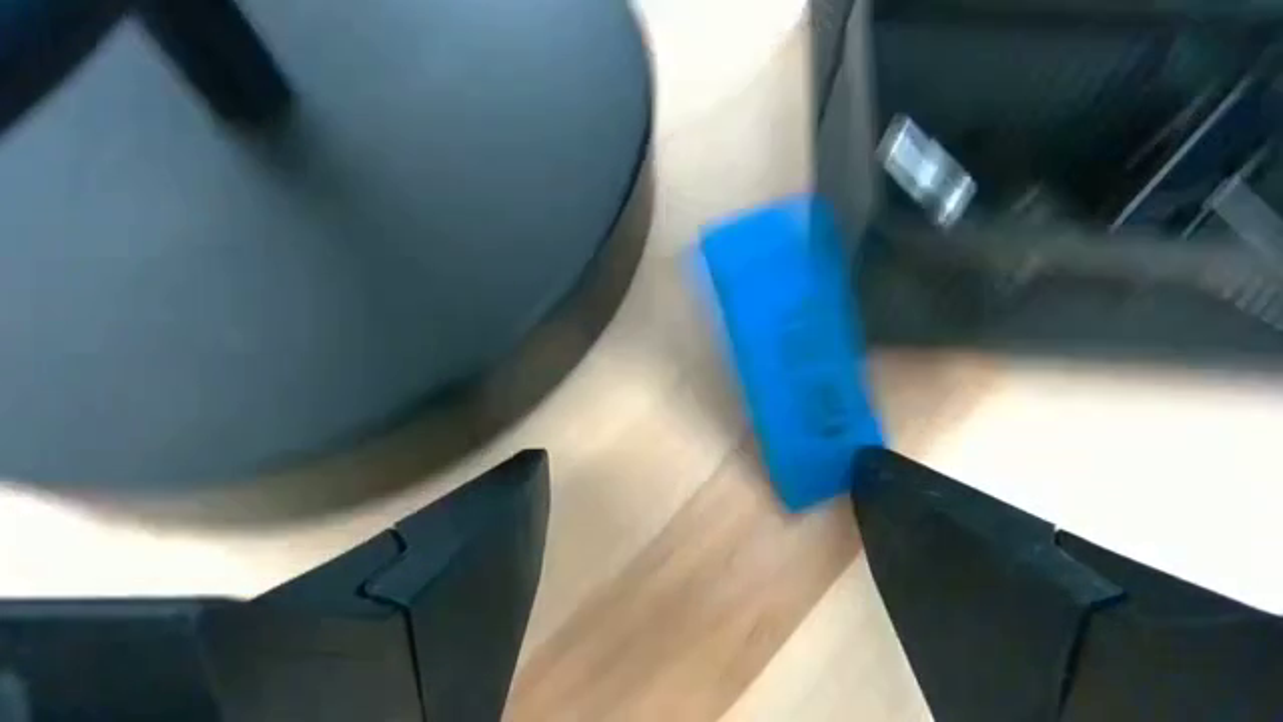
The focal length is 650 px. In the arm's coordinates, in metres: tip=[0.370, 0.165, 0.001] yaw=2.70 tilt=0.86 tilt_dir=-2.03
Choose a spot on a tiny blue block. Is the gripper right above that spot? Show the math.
Tiny blue block: pixel (790, 378)
Spot straight below the gripper: (705, 484)
Offset right in the image ≈ 0.013 m
Offset up in the image ≈ 0.012 m
Image right, in the arm's axes = (cos(yaw), sin(yaw)) = (cos(2.70), sin(2.70)) = (-0.904, 0.427)
Image up, in the arm's axes = (-sin(yaw), cos(yaw)) = (-0.427, -0.904)
Move = offset right · image right + offset up · image up = 0.013 · (-0.904, 0.427) + 0.012 · (-0.427, -0.904) = (-0.017, -0.005) m
New position = tip + move = (0.370, 0.165) + (-0.017, -0.005) = (0.353, 0.160) m
Distance to move = √((-0.017)² + (-0.005)²) = 0.018 m
Lined up (within 0.02 m)? 0.018 < 0.02, so yes
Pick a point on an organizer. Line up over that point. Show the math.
Organizer: pixel (1043, 181)
Spot straight below the gripper: (705, 484)
Offset right in the image ≈ 0.062 m
Offset up in the image ≈ 0.049 m
Image right, in the arm's axes = (cos(yaw), sin(yaw)) = (cos(2.70), sin(2.70)) = (-0.904, 0.427)
Image up, in the arm's axes = (-sin(yaw), cos(yaw)) = (-0.427, -0.904)
Move = offset right · image right + offset up · image up = 0.062 · (-0.904, 0.427) + 0.049 · (-0.427, -0.904) = (-0.077, -0.018) m
New position = tip + move = (0.370, 0.165) + (-0.077, -0.018) = (0.293, 0.147) m
Distance to move = √((-0.077)² + (-0.018)²) = 0.079 m
Already lined up (within 0.02 m)? 0.079 ≥ 0.02, so no
